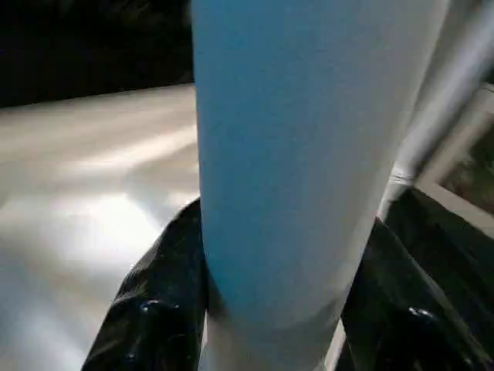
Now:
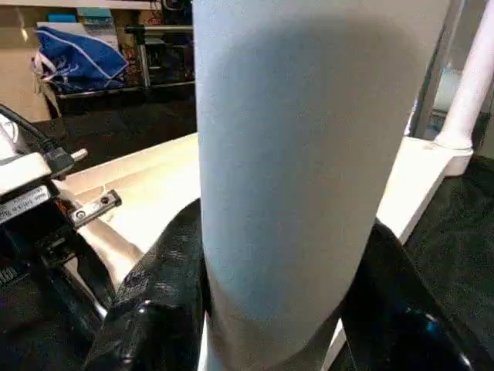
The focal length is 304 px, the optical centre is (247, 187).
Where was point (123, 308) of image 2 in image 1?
on the gripper
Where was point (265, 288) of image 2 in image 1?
moved
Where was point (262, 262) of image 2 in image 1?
moved
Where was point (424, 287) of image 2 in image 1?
on the gripper
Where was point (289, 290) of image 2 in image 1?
moved
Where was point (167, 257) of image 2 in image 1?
on the gripper
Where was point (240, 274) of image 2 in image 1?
moved
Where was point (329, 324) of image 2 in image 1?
on the gripper
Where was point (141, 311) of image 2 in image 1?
on the gripper
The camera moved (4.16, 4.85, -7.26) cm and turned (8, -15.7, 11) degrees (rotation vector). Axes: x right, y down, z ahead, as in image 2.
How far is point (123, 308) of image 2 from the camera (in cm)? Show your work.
In image 1: it moves with the camera, so can't triangulate
Depth by eye ≈ 5.5 cm
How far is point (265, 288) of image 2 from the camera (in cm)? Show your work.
In image 1: it moved, so can't triangulate
Depth by eye ≈ 6.3 cm
